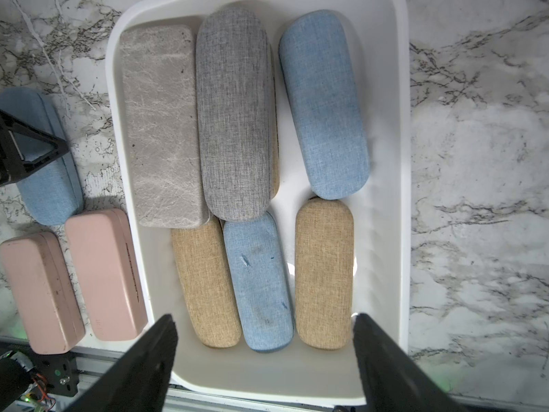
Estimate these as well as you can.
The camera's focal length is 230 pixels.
> How far is the white tray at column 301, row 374 from the end of the gripper fingers?
[A] 33.0 centimeters [B] 54.9 centimeters [C] 11.9 centimeters [D] 19.8 centimeters
D
